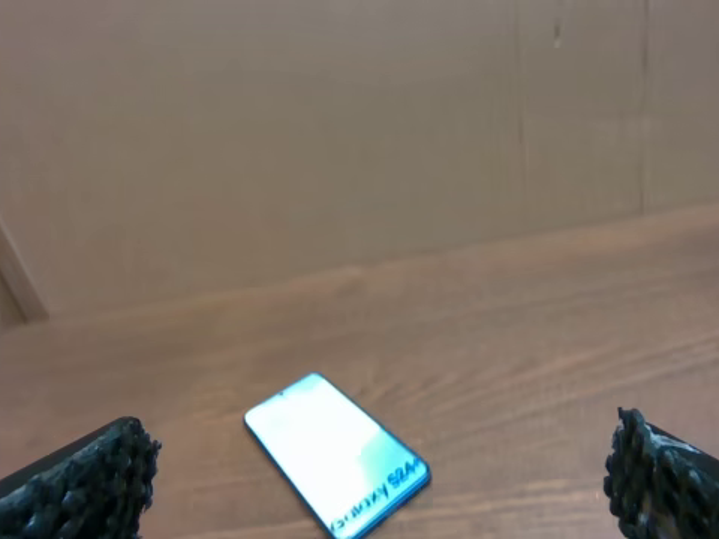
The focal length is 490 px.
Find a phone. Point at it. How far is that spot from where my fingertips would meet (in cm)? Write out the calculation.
Where the fingertips would meet: pixel (381, 442), depth ≈ 9.5 cm
Phone: pixel (352, 470), depth ≈ 32.8 cm
Ahead = object depth - fingertip depth = 32.8 - 9.5 = 23.3 cm
Right of the fingertips ≈ -2.2 cm
Down from the fingertips ≈ 10.1 cm
Straight-line distance = √(ahead² + right² + down²) = √(23.3² + (-2.2)² + 10.1²) = 25.5 cm
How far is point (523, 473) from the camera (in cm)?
31.0
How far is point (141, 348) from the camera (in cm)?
56.3
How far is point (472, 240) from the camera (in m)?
0.637
